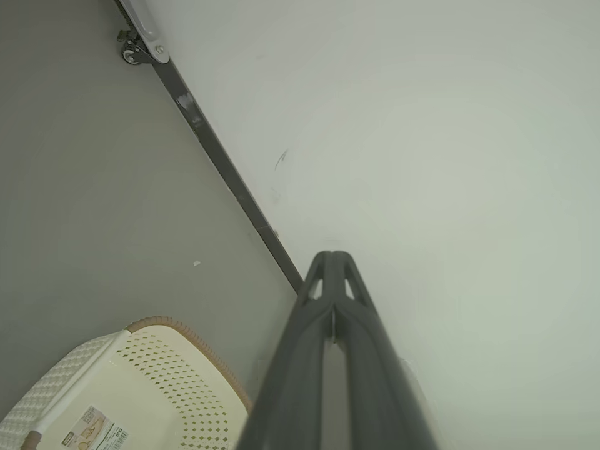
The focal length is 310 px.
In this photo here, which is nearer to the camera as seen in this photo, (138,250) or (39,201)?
(39,201)

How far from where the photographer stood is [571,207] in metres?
0.589

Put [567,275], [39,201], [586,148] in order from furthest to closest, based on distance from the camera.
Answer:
[567,275]
[586,148]
[39,201]

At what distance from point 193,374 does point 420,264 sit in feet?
1.897

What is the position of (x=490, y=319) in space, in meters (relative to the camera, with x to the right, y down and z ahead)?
(0.535, 0.268, 0.812)

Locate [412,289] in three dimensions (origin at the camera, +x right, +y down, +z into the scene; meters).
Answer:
(0.315, 0.181, 0.834)

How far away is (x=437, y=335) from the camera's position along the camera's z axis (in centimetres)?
90.6

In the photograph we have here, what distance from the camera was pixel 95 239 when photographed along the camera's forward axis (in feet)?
1.646

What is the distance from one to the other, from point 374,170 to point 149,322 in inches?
20.14

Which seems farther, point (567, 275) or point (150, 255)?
point (567, 275)

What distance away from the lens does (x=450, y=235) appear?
28.01 inches

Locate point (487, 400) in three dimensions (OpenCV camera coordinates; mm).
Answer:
(657, 622, 1012)

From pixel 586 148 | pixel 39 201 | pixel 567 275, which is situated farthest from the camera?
pixel 567 275

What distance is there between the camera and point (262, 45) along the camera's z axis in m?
0.603

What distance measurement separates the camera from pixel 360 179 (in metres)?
0.702

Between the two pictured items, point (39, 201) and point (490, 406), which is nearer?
point (39, 201)

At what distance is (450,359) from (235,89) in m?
0.998

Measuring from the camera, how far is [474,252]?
0.718m

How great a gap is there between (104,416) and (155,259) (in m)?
0.243

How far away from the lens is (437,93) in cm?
55.8

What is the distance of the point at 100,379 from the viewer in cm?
44.9

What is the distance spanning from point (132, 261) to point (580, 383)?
1268 mm

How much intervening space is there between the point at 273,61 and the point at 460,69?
361mm
